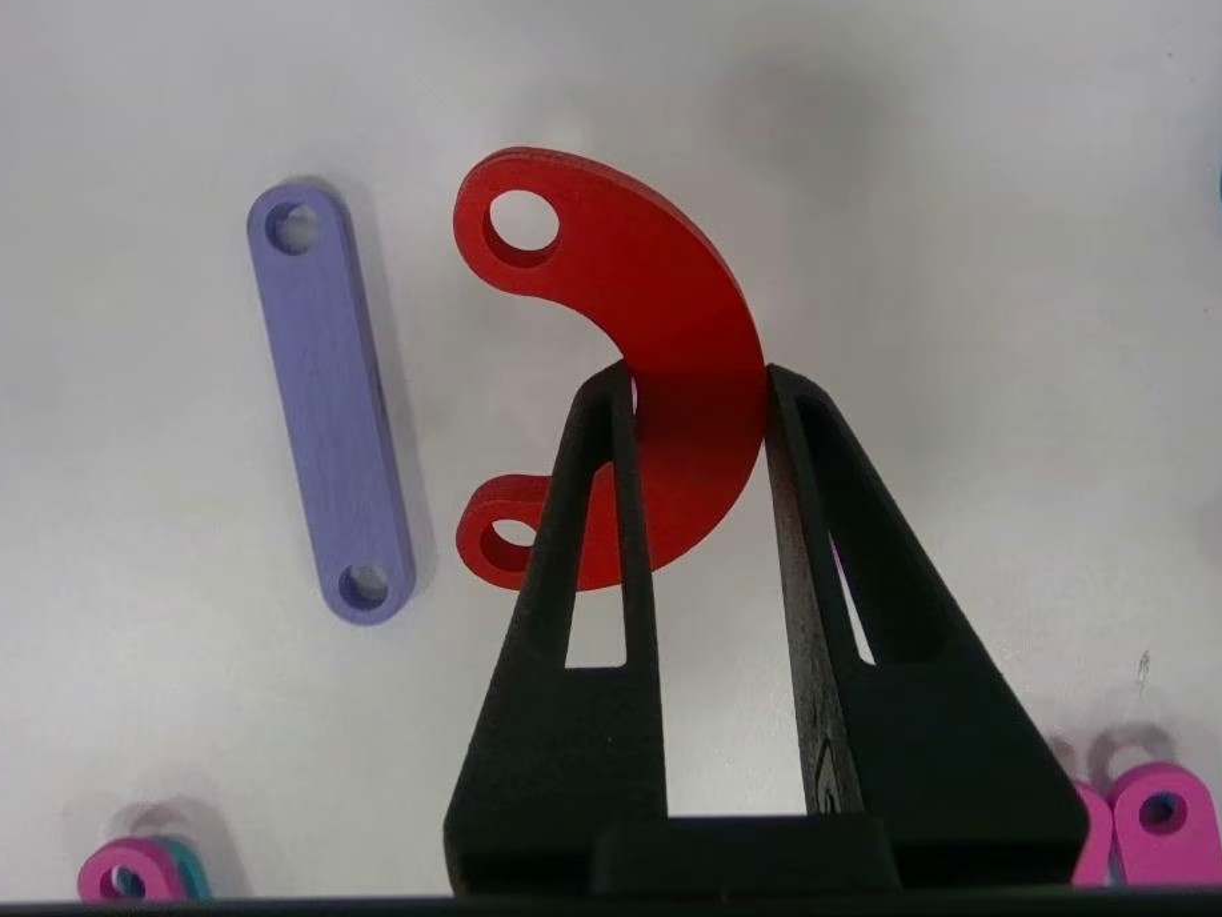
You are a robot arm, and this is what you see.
Suppose the purple bar is rotated so it points at the red crescent. Does it then point right or left in the camera's view? Right
If a zoomed-in crop is centered on the purple bar and I want it on the red crescent instead, which way do I slide the crop, right or left? Right
